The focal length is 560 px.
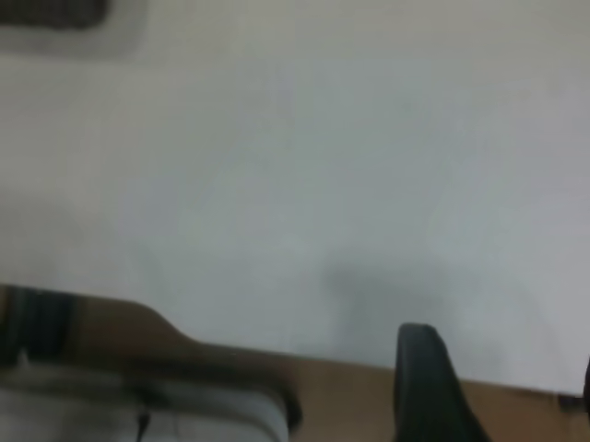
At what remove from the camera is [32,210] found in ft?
1.540

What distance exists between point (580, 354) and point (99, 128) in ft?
1.429

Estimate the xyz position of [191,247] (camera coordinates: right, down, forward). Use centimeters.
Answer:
(-8.2, 1.8, 46.6)

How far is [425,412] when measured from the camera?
8.9cm

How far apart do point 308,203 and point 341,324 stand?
4.11 inches

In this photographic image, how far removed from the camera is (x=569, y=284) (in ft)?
1.512

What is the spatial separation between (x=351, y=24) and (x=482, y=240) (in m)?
0.210

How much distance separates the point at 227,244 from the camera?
0.466m

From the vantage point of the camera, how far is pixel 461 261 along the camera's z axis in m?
0.463

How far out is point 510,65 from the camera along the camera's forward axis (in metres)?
0.468

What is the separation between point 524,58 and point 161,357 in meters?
0.393

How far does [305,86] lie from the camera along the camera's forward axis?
1.542 ft

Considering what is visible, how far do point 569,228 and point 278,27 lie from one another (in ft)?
0.957

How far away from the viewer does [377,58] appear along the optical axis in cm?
47.0

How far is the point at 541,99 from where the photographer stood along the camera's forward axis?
0.467 m

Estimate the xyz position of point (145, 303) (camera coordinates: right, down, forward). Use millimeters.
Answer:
(-120, 64, 465)

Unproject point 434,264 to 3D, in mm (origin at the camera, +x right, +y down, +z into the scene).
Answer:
(119, 32, 463)

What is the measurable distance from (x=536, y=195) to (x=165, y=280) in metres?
0.314
